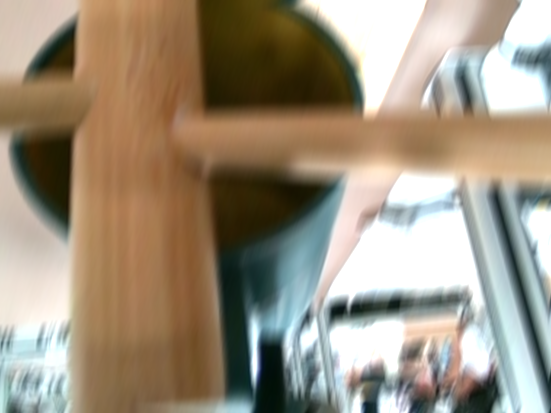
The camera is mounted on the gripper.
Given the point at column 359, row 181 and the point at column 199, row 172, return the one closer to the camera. point at column 199, row 172
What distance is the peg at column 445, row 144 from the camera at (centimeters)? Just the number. 7.4
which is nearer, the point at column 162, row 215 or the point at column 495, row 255 point at column 162, row 215
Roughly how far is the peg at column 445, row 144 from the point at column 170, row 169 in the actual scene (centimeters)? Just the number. 4.3
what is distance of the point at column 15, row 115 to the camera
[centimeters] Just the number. 8.7
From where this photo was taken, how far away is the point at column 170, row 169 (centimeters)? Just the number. 9.1
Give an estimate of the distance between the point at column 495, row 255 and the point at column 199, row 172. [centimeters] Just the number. 42.5
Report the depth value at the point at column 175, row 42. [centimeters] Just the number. 9.9
